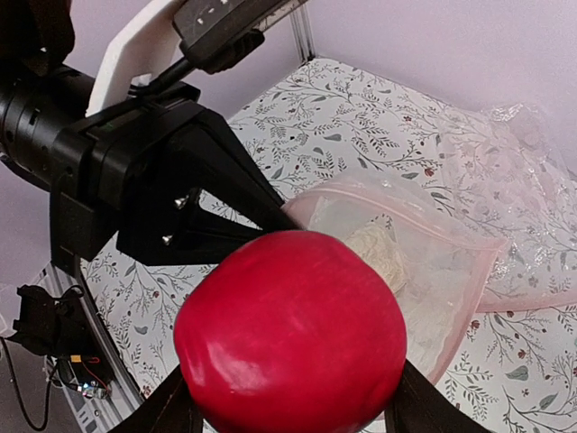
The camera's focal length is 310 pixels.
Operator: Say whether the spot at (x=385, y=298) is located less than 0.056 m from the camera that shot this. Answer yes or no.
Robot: No
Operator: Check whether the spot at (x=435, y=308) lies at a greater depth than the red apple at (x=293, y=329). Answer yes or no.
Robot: Yes
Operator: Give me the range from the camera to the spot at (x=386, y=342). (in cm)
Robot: About 7.1 cm
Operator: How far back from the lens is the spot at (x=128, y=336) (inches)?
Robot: About 15.5 in
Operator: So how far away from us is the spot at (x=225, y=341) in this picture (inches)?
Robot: About 2.6 in
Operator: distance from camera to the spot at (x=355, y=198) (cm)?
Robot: About 12.4 cm
